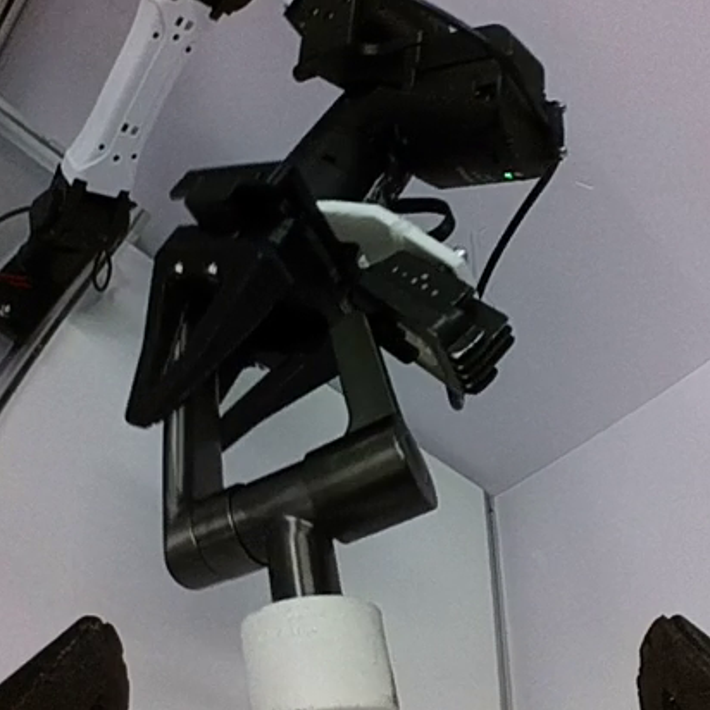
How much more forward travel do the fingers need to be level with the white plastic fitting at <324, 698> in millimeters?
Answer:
8mm.
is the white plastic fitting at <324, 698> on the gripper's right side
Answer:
Nope.
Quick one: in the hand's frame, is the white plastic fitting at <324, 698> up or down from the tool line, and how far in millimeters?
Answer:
29mm down.
